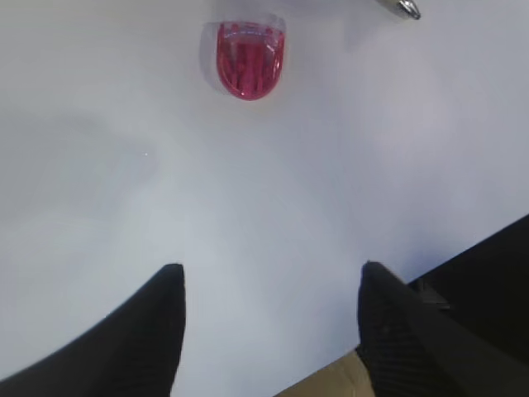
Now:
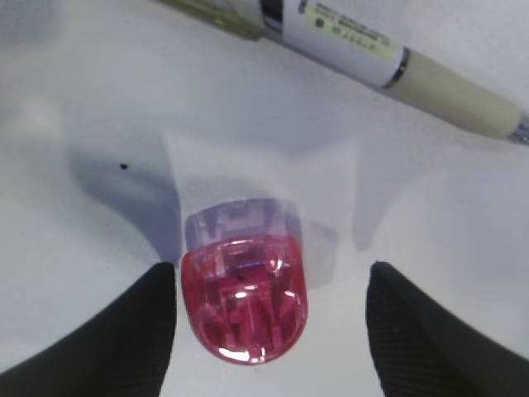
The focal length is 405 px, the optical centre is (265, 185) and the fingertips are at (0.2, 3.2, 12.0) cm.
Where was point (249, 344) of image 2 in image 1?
[245, 85]
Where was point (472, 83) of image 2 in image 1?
out of view
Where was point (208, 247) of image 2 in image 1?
[233, 24]
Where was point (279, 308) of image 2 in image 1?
[266, 69]
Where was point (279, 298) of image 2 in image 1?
[267, 64]
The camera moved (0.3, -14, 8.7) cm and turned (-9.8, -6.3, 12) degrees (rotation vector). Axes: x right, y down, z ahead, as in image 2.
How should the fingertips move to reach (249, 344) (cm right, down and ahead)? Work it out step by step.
In image 1: (245, 85)
Lens distortion: small
With the camera's turn undone = (245, 85) rotated by (9.8, 6.3, -12) degrees = (260, 10)
Parallax in y = 10 - 344 = -334 px
Pixels from centre = 10 - 185 = -175 px
Depth = (focal length · move down - pixels from centre · move ahead) / parallax = (405 · (-14) - (-175) · 8.7) / (-334) = (-5670 - (-1522.5)) / (-334) = -4147.5 / (-334) = 12.4 cm
Right of the camera = (x - centre x) · depth / focal length = (249 - 265) · 12.4 / 405 = -0.5 cm
Down from the camera = (y - centre y) · depth / focal length = (344 - 185) · 12.4 / 405 = 4.9 cm
From the fingertips = (right, down, depth) - fingertips = (-0.5, 4.9, 12.4) - (0.2, 3.2, 12.0) = (-0.7, 1.7, 0.4) cm
Between the fingers? maybe
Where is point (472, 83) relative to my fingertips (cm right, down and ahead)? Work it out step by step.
In image 1: out of view, so can't triangulate
Depth ≈ 10.9 cm
Right of the camera = (x - centre x) · depth / focal length = (472 - 265) · 10.9 / 405 = 5.6 cm
Down from the camera = (y - centre y) · depth / focal length = (83 - 185) · 10.9 / 405 = -2.7 cm
From the fingertips = (right, down, depth) - fingertips = (5.6, -2.7, 10.9) - (0.2, 3.2, 12.0) = (5.4, -5.9, -1.1) cm
Between the fingers? no
